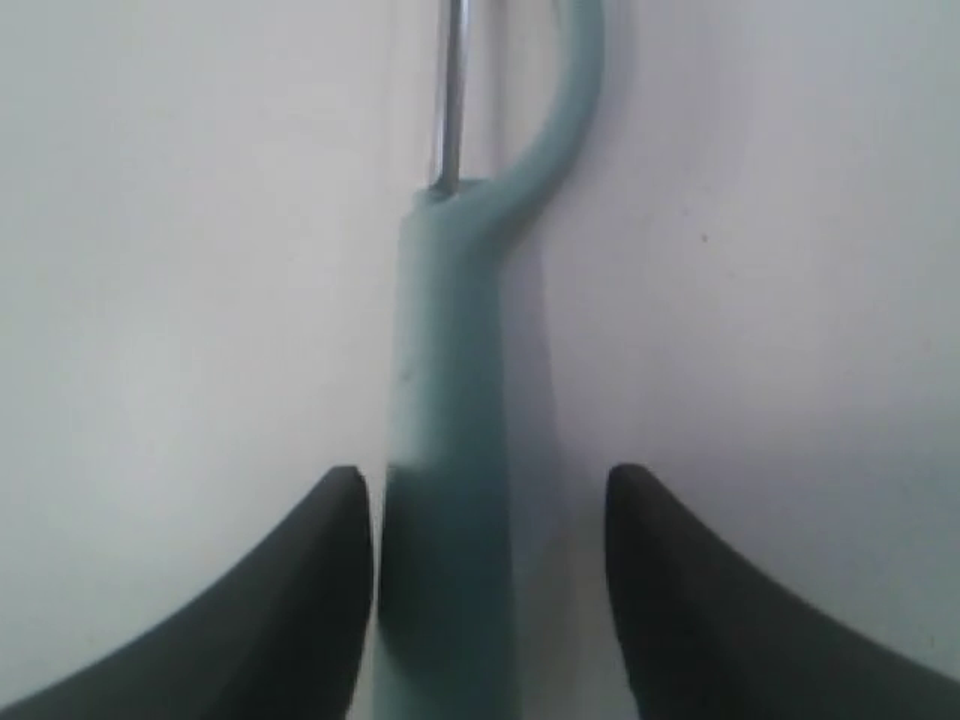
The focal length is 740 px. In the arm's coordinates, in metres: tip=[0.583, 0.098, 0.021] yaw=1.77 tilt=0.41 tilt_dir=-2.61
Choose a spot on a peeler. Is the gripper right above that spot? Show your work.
Peeler: pixel (452, 375)
Where the gripper would land: (474, 524)
Offset right in the picture ≈ -0.004 m
Offset up in the picture ≈ 0.024 m
Picture right, in the arm's axes = (cos(yaw), sin(yaw)) = (cos(1.77), sin(1.77)) = (-0.198, 0.980)
Picture up, in the arm's axes = (-sin(yaw), cos(yaw)) = (-0.980, -0.198)
Move = offset right × picture right + offset up × picture up = -0.004 × (-0.198, 0.980) + 0.024 × (-0.980, -0.198) = (-0.023, -0.009) m
Target = tip + move = (0.583, 0.098) + (-0.023, -0.009) = (0.560, 0.089) m
Length of the move = √((-0.023)² + (-0.009)²) = 0.025 m
Lined up (within 0.02 m)? 0.025 ≥ 0.02, so no
